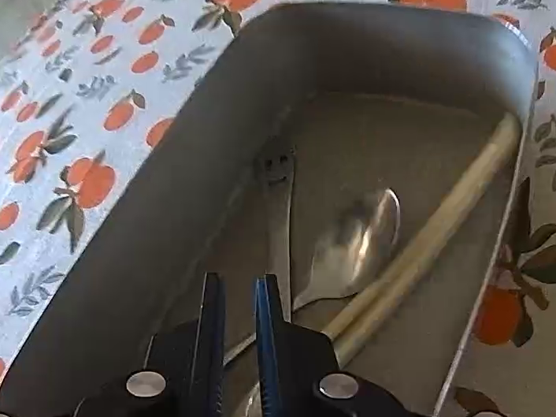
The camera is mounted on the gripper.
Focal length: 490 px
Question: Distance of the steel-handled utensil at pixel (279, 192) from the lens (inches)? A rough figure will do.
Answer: Approximately 8 inches.

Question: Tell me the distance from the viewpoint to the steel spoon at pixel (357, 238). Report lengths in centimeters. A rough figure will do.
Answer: The steel spoon at pixel (357, 238) sits about 17 centimeters away.

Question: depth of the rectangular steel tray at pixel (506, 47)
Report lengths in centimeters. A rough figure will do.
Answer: Roughly 15 centimeters.

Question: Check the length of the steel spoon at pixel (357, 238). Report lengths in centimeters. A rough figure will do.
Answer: 5 centimeters.

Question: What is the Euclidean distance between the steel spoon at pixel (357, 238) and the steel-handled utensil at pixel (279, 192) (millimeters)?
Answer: Looks like 49 millimeters.

